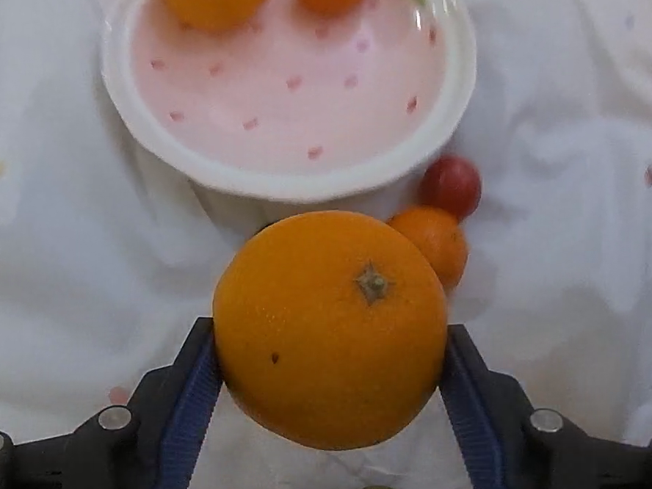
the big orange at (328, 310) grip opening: 2.2 inches
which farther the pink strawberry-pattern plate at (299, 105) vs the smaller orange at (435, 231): The pink strawberry-pattern plate
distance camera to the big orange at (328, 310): 3.7 inches
